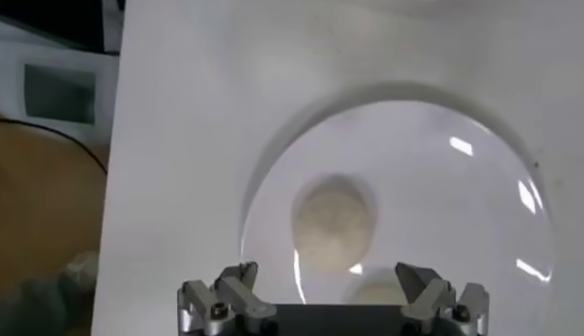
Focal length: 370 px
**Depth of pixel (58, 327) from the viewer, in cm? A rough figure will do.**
96 centimeters from the camera.

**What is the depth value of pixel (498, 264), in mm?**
Depth: 362 millimeters.

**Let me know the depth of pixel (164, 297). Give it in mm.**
I'd say 377 millimeters.

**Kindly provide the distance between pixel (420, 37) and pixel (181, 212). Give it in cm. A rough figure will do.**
About 30 centimeters.

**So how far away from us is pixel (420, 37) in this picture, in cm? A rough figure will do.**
37 centimeters.

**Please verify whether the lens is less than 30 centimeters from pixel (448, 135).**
No.

